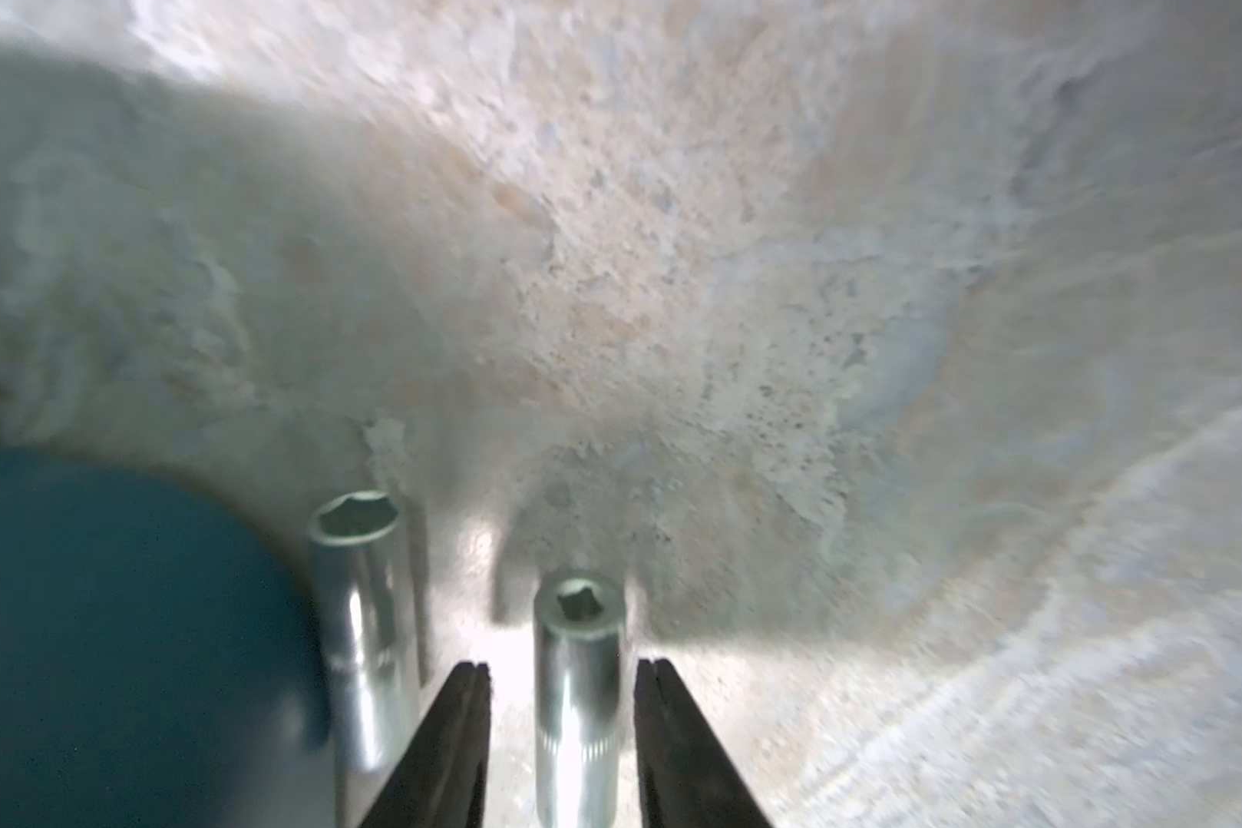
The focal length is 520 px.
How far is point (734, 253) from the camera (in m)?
0.08
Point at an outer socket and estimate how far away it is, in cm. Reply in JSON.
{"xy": [579, 599], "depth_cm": 9.2}
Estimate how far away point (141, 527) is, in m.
0.09
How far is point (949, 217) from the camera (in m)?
0.08
